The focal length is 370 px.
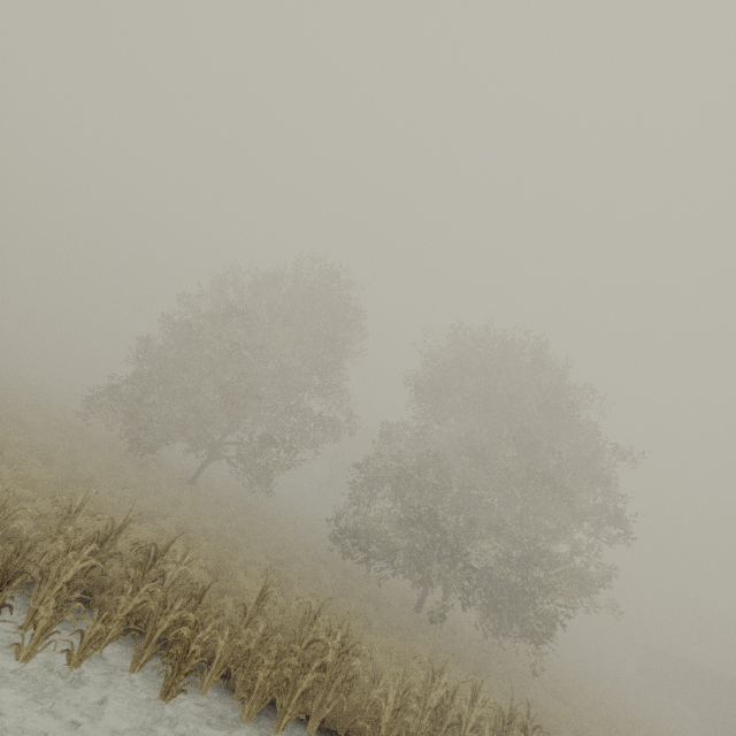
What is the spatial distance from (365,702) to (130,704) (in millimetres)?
4697

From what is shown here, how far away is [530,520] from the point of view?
19.0 meters

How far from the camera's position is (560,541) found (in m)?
17.6

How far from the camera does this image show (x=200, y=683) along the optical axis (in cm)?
669

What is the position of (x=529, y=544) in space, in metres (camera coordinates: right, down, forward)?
(7.75, 8.47, 17.66)

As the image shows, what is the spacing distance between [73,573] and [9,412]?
18360 millimetres

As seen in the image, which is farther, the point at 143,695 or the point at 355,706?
the point at 355,706

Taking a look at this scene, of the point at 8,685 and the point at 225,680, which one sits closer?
the point at 8,685

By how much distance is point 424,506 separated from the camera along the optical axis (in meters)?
19.4

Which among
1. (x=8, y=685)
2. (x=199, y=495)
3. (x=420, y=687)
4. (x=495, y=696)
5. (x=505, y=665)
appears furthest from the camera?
(x=199, y=495)

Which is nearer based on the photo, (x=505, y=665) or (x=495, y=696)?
(x=495, y=696)

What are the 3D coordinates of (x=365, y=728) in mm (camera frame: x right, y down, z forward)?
(-60, 7516, 7672)

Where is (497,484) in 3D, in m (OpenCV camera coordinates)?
(6.95, 6.27, 19.77)

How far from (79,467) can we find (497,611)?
20.4 meters

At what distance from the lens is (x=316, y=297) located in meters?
26.6

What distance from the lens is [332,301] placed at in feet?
83.6

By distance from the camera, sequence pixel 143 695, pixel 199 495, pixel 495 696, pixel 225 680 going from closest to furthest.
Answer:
1. pixel 143 695
2. pixel 225 680
3. pixel 495 696
4. pixel 199 495

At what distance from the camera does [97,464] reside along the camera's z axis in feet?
59.1

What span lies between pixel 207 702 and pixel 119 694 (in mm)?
1555
